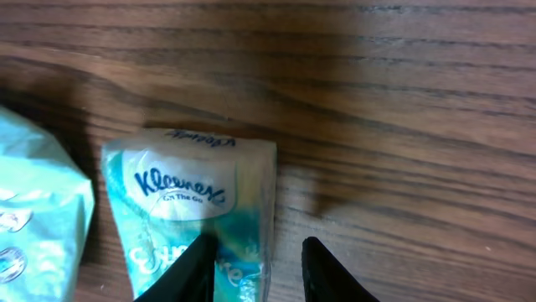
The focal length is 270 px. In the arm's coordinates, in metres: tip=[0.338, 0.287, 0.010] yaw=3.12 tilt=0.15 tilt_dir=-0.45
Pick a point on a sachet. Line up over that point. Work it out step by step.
Sachet: at (38, 219)
Going straight down, the gripper lands at: (265, 249)
Error right in the image ≈ -0.091 m
Error up in the image ≈ 0.001 m
Image right, in the arm's axes = (cos(yaw), sin(yaw)) = (cos(3.12), sin(3.12)) = (-1.000, 0.022)
Image up, in the arm's axes = (-sin(yaw), cos(yaw)) = (-0.022, -1.000)
Move = error right * image right + error up * image up = -0.091 * (-1.000, 0.022) + 0.001 * (-0.022, -1.000) = (0.091, -0.003) m
New position = tip + move = (0.338, 0.287) + (0.091, -0.003) = (0.429, 0.284) m
Length of the move = sqrt(0.091^2 + (-0.003)^2) = 0.091 m
Lined up already (within 0.02 m)? 0.091 >= 0.02, so no
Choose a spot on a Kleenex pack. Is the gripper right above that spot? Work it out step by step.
Kleenex pack: at (180, 193)
Going straight down, the gripper lands at: (265, 249)
Error right in the image ≈ -0.026 m
Error up in the image ≈ 0.023 m
Image right, in the arm's axes = (cos(yaw), sin(yaw)) = (cos(3.12), sin(3.12)) = (-1.000, 0.022)
Image up, in the arm's axes = (-sin(yaw), cos(yaw)) = (-0.022, -1.000)
Move = error right * image right + error up * image up = -0.026 * (-1.000, 0.022) + 0.023 * (-0.022, -1.000) = (0.025, -0.024) m
New position = tip + move = (0.338, 0.287) + (0.025, -0.024) = (0.363, 0.263) m
Length of the move = sqrt(0.025^2 + (-0.024)^2) = 0.035 m
Lined up (within 0.02 m)? 0.035 >= 0.02, so no
